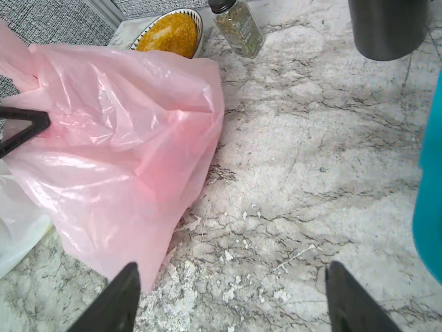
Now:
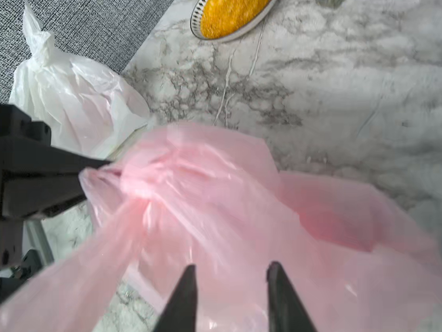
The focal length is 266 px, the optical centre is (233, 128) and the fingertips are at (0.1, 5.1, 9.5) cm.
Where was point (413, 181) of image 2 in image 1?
[334, 227]
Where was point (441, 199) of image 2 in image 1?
[359, 242]
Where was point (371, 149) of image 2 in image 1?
[297, 198]
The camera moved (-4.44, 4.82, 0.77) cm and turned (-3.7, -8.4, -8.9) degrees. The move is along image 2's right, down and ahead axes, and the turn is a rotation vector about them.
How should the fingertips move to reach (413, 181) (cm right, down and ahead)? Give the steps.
Same point in image 1: (334, 227)
Lens distortion: small
Without the rotation = (334, 227) rotated by (3.7, 8.4, 8.9) degrees = (362, 232)
Disparity in x = 362 − 413 = -51 px
Pixels from centre = 362 − 233 = 129 px
Depth = (focal length × move right − pixels from centre × move ahead) / disparity = (266 × (-4.44) − 129 × 0.77) / (-51) = (-1181.04 − 99.33) / (-51) = -1280.37 / (-51) = 25.1 cm
Right of the camera ≈ 17.1 cm
Down from the camera ≈ 4.8 cm
From the fingertips = (right, down, depth) − fingertips = (17.1, 4.8, 25.1) − (0.1, 5.1, 9.5) = (17.0, -0.3, 15.6) cm
Would the fingertips close on that exact spot? no
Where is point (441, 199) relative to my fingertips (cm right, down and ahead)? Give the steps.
Same point in image 1: (359, 242)
Lens distortion: small
Without the rotation = (359, 242) rotated by (3.7, 8.4, 8.9) degrees = (386, 252)
Disparity in x = 386 − 441 = -55 px
Pixels from centre = 386 − 233 = 153 px
Depth = (focal length × move right − pixels from centre × move ahead) / disparity = (266 × (-4.44) − 153 × 0.77) / (-55) = (-1181.04 − 117.81) / (-55) = -1298.85 / (-55) = 23.6 cm
Right of the camera ≈ 18.6 cm
Down from the camera ≈ 6.0 cm
From the fingertips = (right, down, depth) − fingertips = (18.6, 6.0, 23.6) − (0.1, 5.1, 9.5) = (18.5, 0.9, 14.1) cm
Would the fingertips close on that exact spot? no
